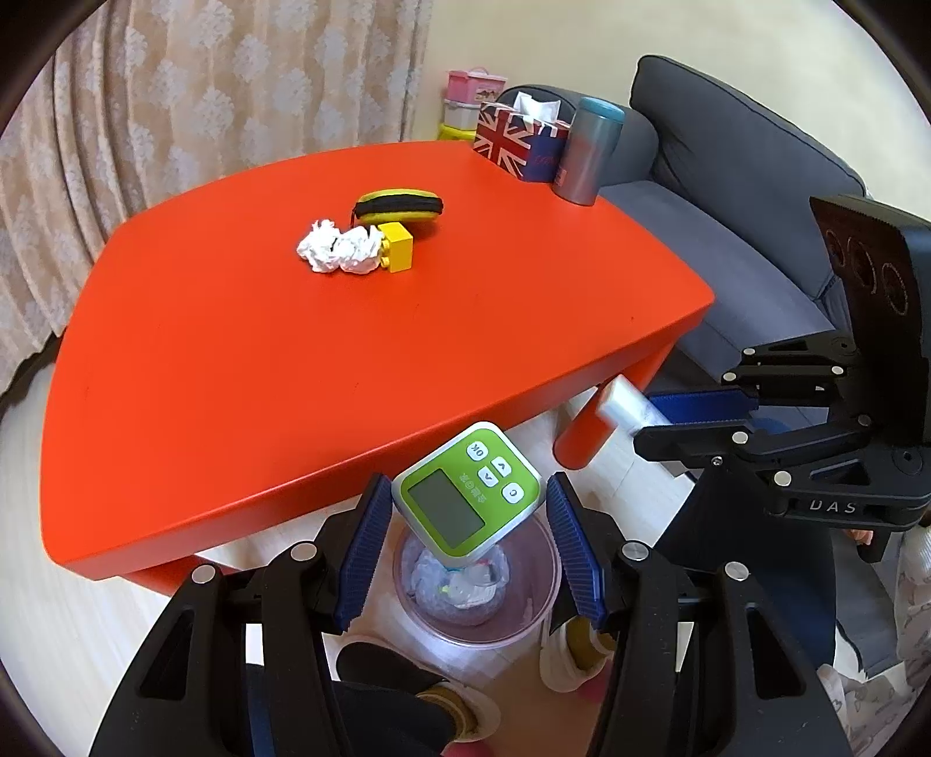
When painting this scene from back to front, would the green timer be painted after the yellow block at 399,243? -> yes
If a robot asked for the leftmost of the yellow block at 399,243 and the grey tumbler picked the yellow block at 399,243, did it make a mistake? -> no
Suppose the robot spins its wrist half a turn around the camera's viewing axis. Would the grey tumbler then appear left or right of the yellow block at 399,243? -> left
If a background remover erased everything farther away than the nearer of the green timer and the yellow block at 399,243, would the green timer survive? -> yes
After mirroring the image top-to-bottom, which would appear higher, the grey tumbler or the green timer? -> the green timer
